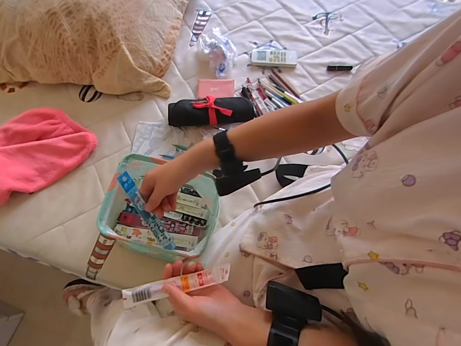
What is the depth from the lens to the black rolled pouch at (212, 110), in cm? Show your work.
Opposite edges: (167, 113), (254, 110)
Physical size across the view ≈ 22.2 cm
Size in pixels = √((254 - 167)² + (113 - 110)²) = 87 px
Focal length ≈ 260 px
Distance from the camera = focal length × physical size / size in pixels = 260 × 22.2 / 87 = 66.3 cm
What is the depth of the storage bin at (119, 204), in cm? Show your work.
Opposite edges: (106, 192), (214, 228)
Physical size across the view ≈ 23.0 cm
Size in pixels = √((214 - 106)² + (228 - 192)²) = 114 px
Distance from the camera = focal length × physical size / size in pixels = 260 × 23.0 / 114 = 52.5 cm
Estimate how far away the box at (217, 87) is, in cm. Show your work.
Opposite edges: (196, 89), (234, 89)
Physical size across the view ≈ 10.3 cm
Size in pixels = 234 - 196 = 38 px
Distance from the camera = focal length × physical size / size in pixels = 260 × 10.3 / 38 = 70.5 cm
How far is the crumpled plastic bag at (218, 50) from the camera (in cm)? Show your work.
Opposite edges: (203, 32), (229, 78)
Physical size across the view ≈ 15.1 cm
Size in pixels = √((229 - 203)² + (78 - 32)²) = 53 px
Distance from the camera = focal length × physical size / size in pixels = 260 × 15.1 / 53 = 74.1 cm
